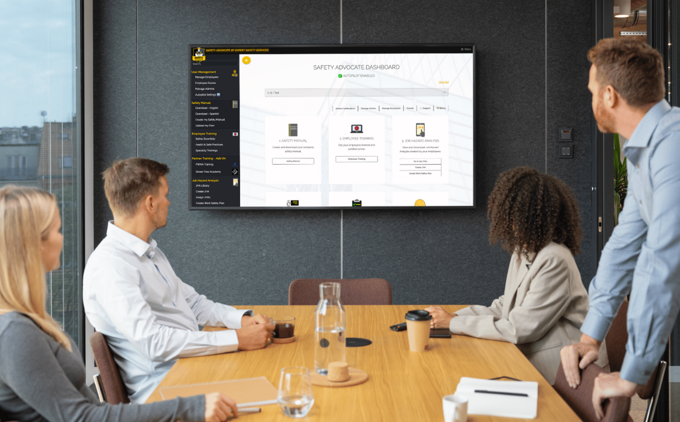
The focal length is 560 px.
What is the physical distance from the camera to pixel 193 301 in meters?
2.30

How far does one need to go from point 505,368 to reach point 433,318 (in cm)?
41

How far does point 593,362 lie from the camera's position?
1494 millimetres

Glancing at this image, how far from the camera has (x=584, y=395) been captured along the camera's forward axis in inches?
55.7

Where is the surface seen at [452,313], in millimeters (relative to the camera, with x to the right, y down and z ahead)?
(452, 412, 2251)

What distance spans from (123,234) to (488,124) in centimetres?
251

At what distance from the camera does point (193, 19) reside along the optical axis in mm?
3668

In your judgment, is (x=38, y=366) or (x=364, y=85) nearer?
(x=38, y=366)

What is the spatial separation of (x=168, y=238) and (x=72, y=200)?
625 mm

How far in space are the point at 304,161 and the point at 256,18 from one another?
3.24 ft

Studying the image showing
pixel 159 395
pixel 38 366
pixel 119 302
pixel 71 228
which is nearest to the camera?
pixel 38 366

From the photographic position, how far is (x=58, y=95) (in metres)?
3.31

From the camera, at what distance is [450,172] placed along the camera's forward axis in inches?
141

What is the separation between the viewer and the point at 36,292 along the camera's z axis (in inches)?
49.2

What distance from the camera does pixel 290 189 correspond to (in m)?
3.63

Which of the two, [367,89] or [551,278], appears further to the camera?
[367,89]

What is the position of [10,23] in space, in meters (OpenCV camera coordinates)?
(-1.61, -0.92, 2.76)

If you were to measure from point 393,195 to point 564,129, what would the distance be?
1.18 m

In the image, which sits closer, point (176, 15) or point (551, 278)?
point (551, 278)

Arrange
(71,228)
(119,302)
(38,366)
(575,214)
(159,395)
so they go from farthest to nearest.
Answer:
(71,228) → (575,214) → (119,302) → (159,395) → (38,366)

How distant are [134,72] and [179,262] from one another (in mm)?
1288

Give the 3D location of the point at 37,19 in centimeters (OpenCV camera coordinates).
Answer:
(-163, -103, 304)

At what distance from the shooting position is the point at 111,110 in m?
3.70
